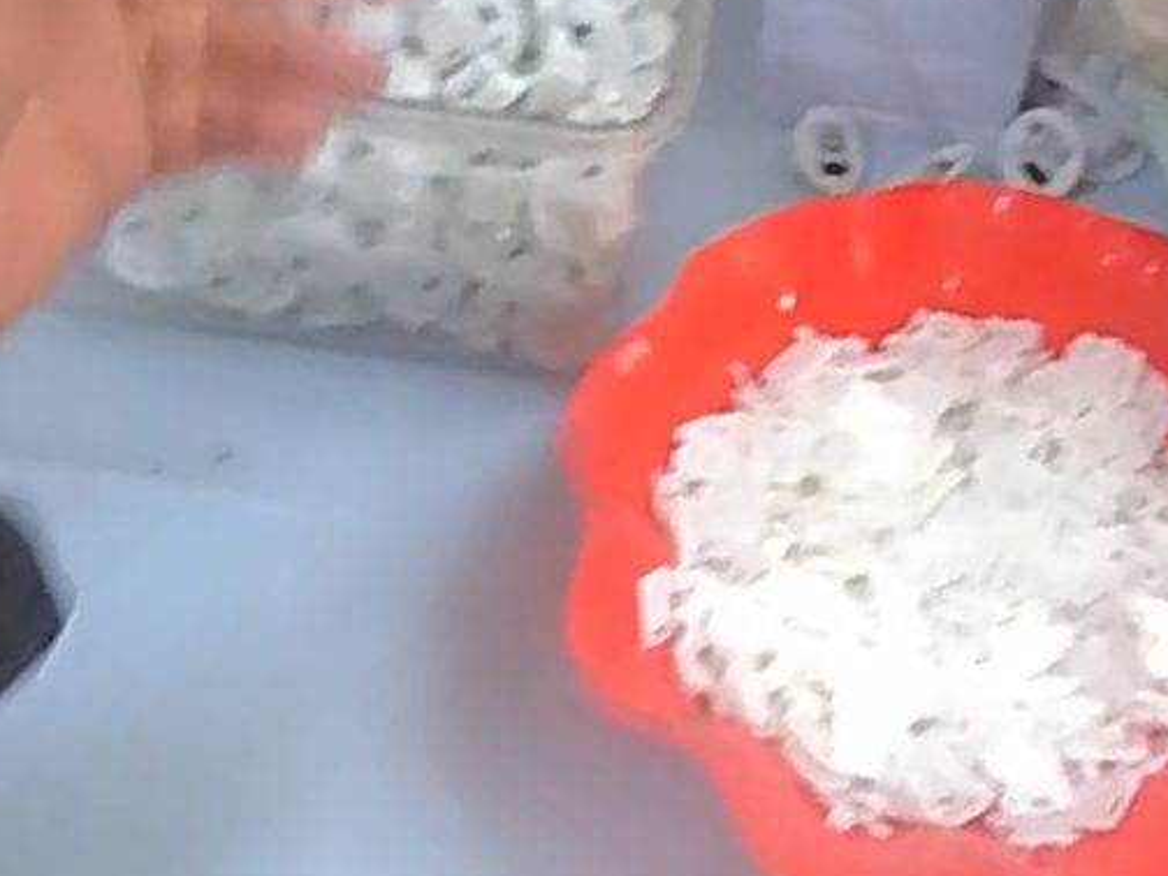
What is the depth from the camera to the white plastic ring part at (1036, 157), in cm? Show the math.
Edges: (996, 151), (1087, 151)
Actual span parallel to the image plane: about 3.4 cm
Span in the image = 1087 - 996 = 91 px
Focal length: about 1420 px
Depth = focal length * actual span / span in the image = 1420 * 3.4 / 91 = 53.1 cm
